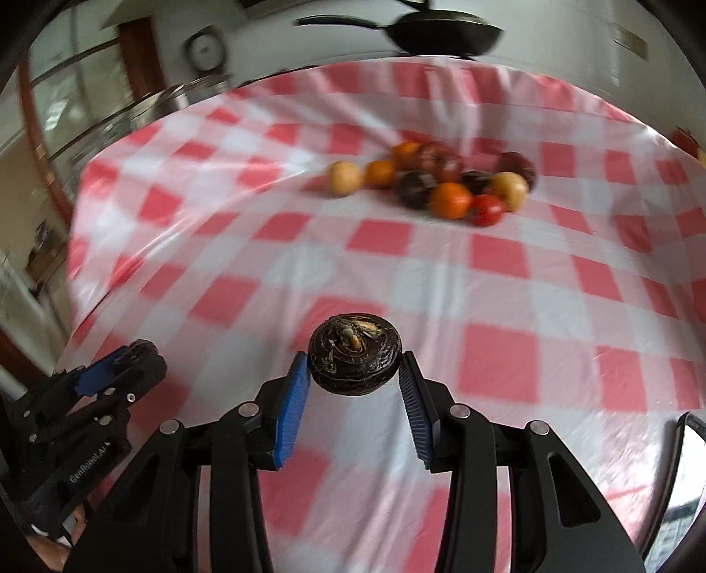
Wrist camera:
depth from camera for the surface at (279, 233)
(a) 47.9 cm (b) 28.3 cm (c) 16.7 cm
b
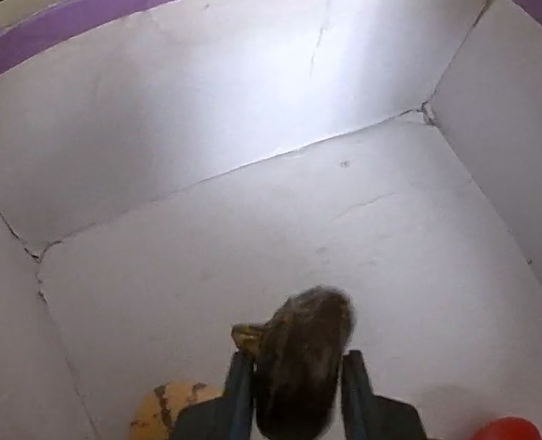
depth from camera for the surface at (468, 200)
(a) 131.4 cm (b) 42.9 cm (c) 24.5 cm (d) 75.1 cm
c
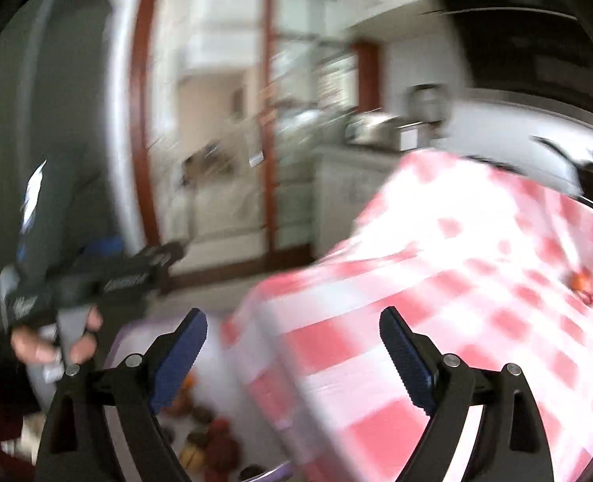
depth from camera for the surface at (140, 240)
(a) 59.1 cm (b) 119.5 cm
b
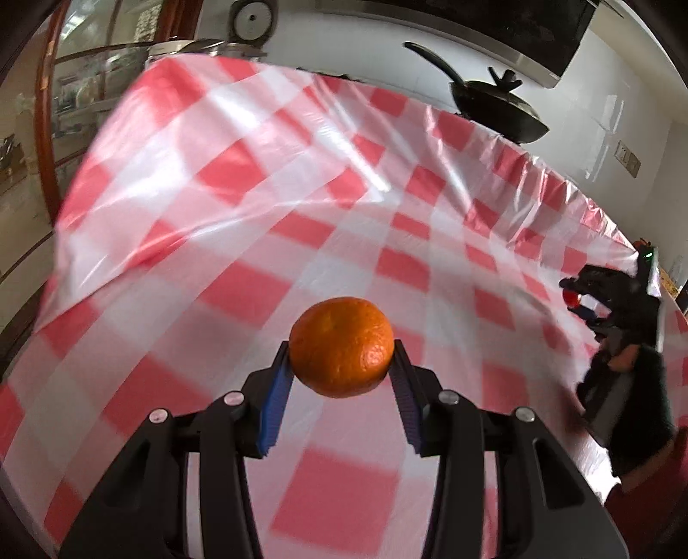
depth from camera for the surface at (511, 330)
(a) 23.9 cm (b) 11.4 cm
a
